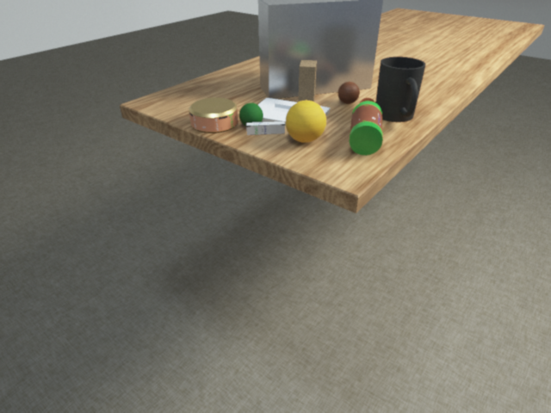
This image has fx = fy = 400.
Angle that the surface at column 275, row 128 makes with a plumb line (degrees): 2 deg
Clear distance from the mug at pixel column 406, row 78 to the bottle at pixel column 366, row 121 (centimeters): 1.1 centimeters
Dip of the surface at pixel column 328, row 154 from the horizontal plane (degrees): 0 deg
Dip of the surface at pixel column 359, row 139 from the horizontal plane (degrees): 90 deg
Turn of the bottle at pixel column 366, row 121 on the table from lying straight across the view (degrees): 79 deg
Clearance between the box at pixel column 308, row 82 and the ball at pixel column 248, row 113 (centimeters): 11.2 centimeters
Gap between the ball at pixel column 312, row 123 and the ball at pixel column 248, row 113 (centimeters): 5.3 centimeters
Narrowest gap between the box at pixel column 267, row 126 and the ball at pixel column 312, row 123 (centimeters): 1.1 centimeters
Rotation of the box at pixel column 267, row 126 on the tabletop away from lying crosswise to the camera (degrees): 5 deg
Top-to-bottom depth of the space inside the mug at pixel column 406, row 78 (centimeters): 8.9 centimeters
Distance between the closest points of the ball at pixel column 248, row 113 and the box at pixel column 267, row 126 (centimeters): 0.5 centimeters
